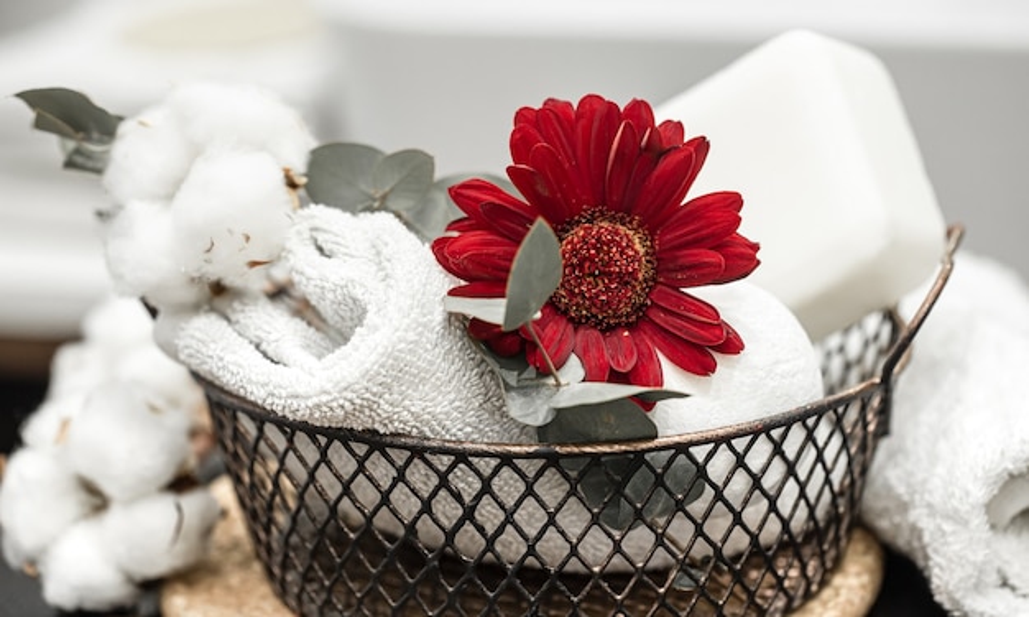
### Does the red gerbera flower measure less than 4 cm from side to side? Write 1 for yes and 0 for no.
0

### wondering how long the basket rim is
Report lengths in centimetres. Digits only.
20.8

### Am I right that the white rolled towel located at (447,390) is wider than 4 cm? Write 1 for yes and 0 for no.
1

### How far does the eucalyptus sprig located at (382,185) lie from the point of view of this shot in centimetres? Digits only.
59.4

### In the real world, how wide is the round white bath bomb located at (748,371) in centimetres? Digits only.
5.4

